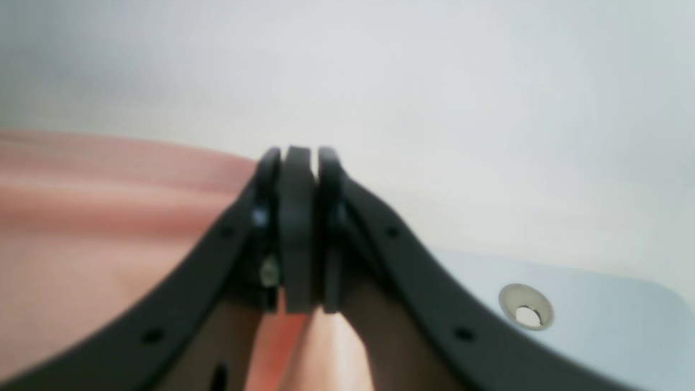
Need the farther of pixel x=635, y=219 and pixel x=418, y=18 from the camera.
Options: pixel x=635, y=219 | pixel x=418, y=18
pixel x=635, y=219
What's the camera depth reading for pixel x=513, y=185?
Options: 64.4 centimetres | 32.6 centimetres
64.4 centimetres
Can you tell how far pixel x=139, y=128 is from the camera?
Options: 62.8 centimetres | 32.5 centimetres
62.8 centimetres
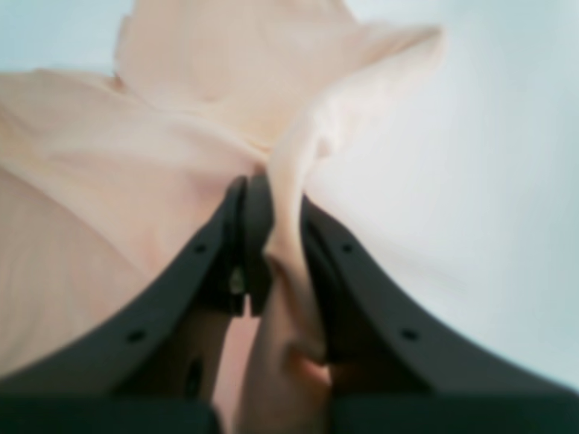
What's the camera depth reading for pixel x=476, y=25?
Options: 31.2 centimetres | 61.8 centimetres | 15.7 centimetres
15.7 centimetres
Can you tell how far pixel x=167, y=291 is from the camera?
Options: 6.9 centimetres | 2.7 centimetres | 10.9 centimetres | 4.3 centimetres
6.9 centimetres
